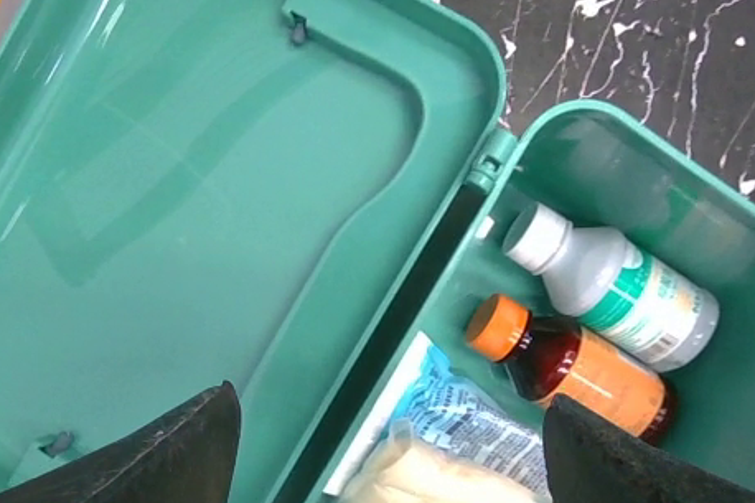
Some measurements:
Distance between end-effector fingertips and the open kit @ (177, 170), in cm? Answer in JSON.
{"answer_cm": 13.6}

